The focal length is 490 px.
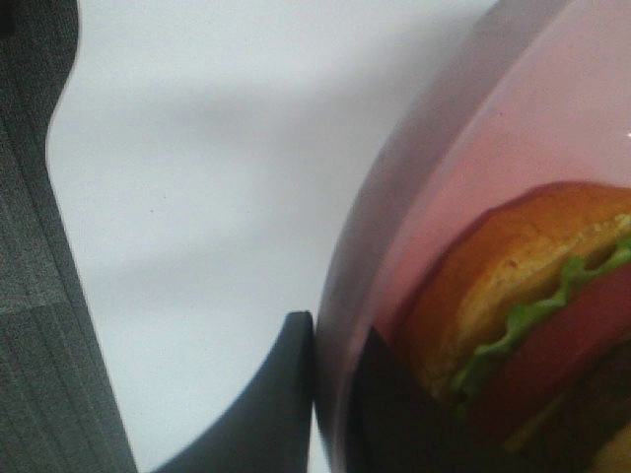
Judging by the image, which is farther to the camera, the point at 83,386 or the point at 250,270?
the point at 83,386

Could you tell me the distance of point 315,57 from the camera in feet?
0.675

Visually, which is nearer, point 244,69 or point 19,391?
point 244,69

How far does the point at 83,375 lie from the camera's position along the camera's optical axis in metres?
1.203

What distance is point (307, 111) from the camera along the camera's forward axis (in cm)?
21.5

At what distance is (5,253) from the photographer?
3.333 ft

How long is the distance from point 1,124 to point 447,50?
0.934m

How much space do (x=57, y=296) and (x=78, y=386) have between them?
0.888 ft

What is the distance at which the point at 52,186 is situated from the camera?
200mm

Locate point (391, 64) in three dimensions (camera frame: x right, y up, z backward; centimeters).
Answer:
(3.3, 6.8, -21.7)

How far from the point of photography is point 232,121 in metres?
0.207

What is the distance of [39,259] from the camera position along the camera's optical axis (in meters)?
1.042

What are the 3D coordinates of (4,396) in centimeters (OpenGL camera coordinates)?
(-73.5, -42.0, -117.5)

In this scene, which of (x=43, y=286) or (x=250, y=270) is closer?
(x=250, y=270)

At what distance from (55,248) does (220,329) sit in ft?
3.051

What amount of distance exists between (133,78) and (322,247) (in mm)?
116

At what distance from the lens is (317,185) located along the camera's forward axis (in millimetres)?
232
